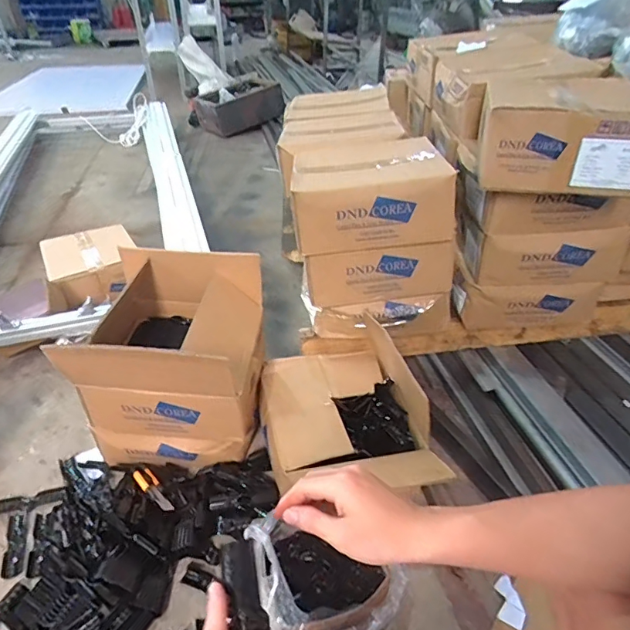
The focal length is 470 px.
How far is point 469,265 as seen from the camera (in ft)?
3.651

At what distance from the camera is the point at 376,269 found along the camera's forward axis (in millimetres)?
970

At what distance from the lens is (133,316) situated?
40.94 inches

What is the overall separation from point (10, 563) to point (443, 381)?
98.7cm

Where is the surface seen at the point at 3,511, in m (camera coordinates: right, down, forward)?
(-0.622, 0.392, 0.931)

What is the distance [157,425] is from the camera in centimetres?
91.1

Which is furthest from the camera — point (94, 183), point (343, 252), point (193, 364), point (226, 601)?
point (94, 183)

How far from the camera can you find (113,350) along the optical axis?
75.1 cm

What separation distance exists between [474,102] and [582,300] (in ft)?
1.741

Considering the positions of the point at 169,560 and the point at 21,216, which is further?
the point at 21,216

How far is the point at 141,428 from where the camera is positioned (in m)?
0.922

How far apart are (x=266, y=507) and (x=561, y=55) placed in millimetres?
1190

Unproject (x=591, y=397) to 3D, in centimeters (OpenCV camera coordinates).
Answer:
(64.2, 19.1, 108.4)

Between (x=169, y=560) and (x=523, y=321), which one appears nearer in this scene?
(x=169, y=560)

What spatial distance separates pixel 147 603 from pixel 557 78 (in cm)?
134.8

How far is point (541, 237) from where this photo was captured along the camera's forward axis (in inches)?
38.33

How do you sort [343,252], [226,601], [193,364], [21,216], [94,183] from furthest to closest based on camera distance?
[94,183], [21,216], [343,252], [193,364], [226,601]

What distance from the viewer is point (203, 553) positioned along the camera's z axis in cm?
86.2

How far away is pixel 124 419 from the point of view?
91.0 cm

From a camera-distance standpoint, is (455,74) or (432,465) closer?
(432,465)

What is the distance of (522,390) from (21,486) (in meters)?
1.123

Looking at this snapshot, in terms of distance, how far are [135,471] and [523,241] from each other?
93.5cm

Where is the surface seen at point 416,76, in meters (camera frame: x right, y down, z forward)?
(0.295, -0.694, 1.355)
